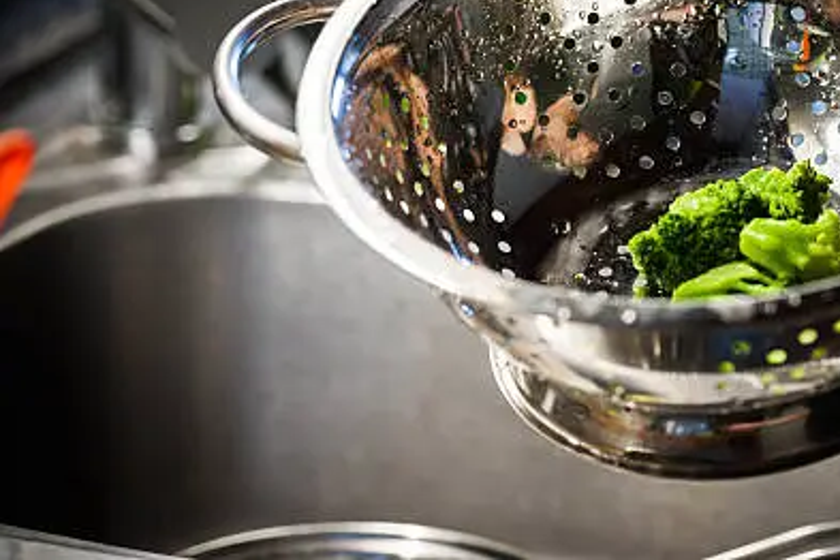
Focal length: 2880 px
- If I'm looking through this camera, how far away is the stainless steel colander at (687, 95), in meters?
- The depth is 0.936 m.
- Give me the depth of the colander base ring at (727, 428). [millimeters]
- I'd estimate 825 mm.
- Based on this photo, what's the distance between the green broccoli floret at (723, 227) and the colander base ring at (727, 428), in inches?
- Estimated: 3.0 in.
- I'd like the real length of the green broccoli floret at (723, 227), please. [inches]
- I'd say 2.5 in.
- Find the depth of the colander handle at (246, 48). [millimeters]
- 858 mm from the camera.
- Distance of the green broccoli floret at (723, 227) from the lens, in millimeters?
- Roughly 877 mm from the viewpoint.
